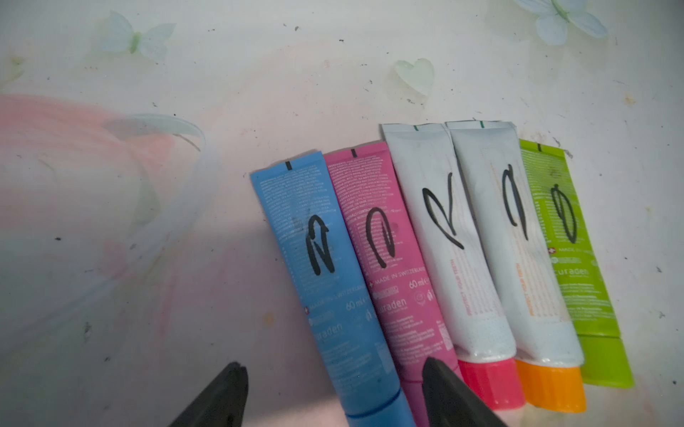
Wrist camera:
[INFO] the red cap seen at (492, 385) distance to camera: 11.1 cm
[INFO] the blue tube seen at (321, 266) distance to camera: 12.2 cm
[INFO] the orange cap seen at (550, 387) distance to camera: 11.7 cm
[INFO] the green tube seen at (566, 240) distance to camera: 14.6 cm
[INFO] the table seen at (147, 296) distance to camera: 12.2 cm
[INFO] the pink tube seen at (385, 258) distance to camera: 12.7 cm
